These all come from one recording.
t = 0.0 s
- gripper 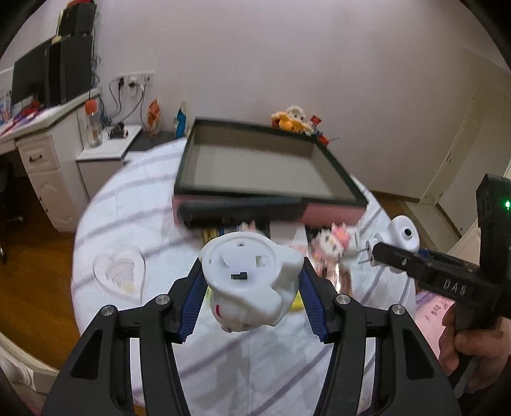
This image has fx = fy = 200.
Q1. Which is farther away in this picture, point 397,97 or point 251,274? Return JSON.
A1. {"estimate": "point 397,97"}

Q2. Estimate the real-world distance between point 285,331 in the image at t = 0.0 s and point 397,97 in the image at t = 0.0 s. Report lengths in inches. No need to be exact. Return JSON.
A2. {"estimate_in": 73}

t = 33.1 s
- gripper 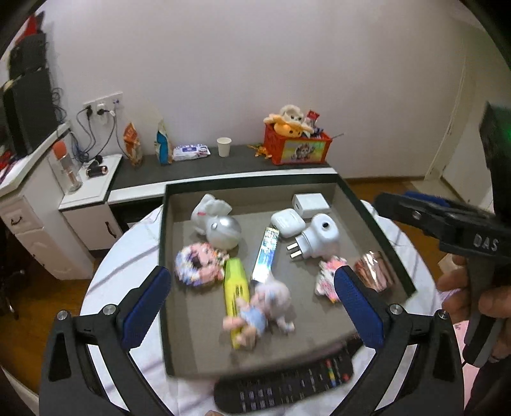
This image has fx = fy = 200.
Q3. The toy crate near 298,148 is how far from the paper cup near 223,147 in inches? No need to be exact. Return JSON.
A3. {"estimate_in": 15}

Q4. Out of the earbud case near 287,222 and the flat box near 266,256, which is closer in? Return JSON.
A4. {"estimate": "flat box"}

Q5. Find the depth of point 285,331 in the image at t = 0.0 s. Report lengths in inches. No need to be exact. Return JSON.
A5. {"estimate_in": 7}

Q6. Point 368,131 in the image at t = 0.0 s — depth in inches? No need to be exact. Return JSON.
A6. {"estimate_in": 52}

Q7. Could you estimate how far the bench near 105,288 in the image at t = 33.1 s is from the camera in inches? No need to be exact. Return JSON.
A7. {"estimate_in": 7}

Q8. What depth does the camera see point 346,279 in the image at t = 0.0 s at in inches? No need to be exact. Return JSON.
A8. {"estimate_in": 7}

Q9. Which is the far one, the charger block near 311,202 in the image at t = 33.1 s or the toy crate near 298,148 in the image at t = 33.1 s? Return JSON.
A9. {"estimate": "toy crate"}

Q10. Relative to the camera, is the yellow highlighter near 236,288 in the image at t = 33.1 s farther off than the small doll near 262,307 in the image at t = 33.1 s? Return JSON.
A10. {"estimate": true}

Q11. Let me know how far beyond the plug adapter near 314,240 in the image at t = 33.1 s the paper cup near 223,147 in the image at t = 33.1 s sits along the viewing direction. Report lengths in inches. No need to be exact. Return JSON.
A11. {"estimate_in": 29}

